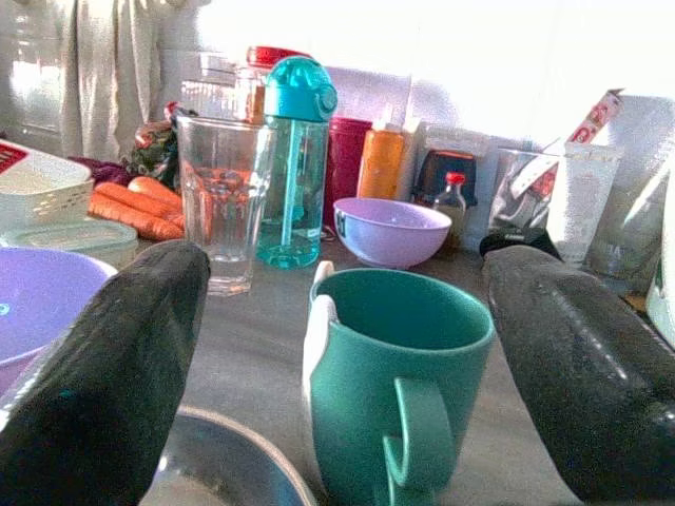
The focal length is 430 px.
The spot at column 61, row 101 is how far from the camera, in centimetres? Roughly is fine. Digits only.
105

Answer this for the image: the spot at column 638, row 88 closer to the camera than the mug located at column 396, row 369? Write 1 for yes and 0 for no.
0

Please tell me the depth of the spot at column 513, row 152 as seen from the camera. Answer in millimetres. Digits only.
576

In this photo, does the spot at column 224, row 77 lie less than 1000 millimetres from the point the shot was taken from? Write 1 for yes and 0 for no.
1

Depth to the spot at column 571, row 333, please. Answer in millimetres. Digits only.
66

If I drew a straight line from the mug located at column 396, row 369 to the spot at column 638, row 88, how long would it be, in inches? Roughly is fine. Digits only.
22

